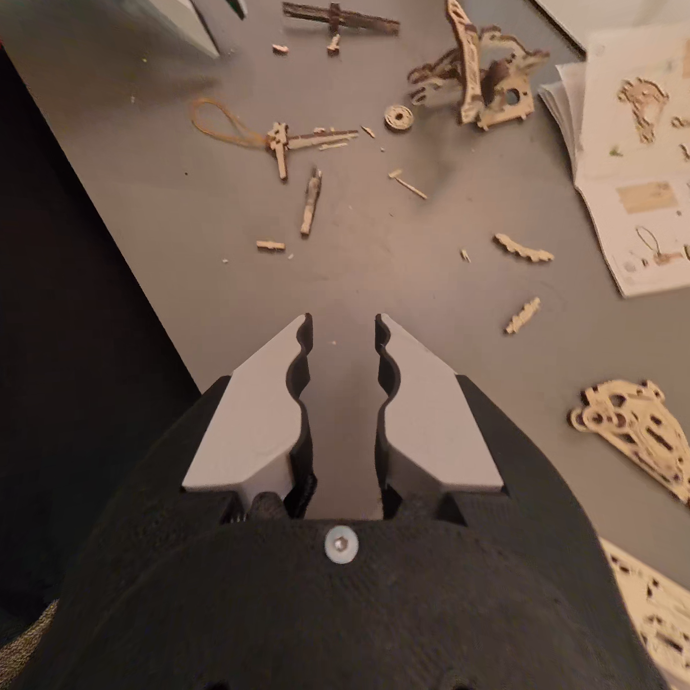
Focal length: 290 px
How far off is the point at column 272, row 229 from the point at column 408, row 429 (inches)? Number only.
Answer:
6.7
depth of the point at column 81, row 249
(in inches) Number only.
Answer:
7.4
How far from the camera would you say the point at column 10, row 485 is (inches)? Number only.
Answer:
6.4
